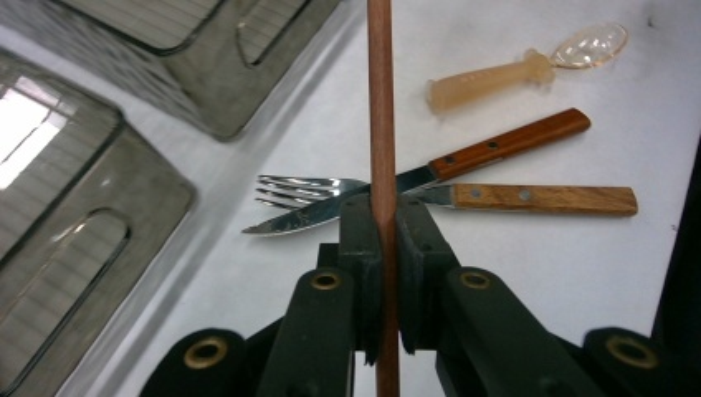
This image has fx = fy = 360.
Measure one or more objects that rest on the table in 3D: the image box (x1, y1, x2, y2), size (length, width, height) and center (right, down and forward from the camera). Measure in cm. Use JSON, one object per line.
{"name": "beige plastic spoon", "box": [427, 23, 628, 112], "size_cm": [15.0, 2.7, 1.7], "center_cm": [11.6, -8.4, 22.4]}

